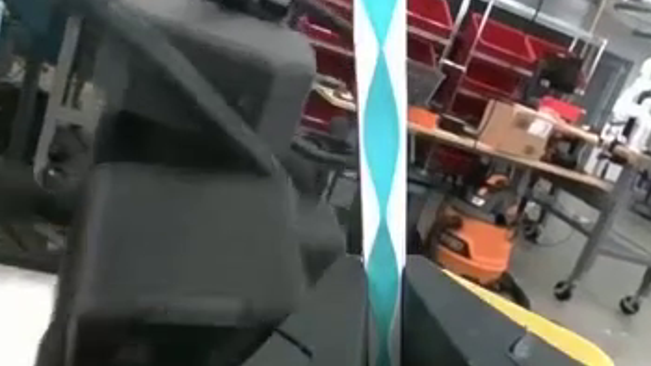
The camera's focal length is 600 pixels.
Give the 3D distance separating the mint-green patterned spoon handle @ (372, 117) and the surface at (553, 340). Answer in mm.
545 mm.
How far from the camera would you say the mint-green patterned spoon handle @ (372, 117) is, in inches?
3 in.
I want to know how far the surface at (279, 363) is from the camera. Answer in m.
0.07 m.
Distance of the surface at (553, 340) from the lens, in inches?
22 in.
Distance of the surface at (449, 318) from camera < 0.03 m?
No.
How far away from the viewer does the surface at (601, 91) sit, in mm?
5075 mm.
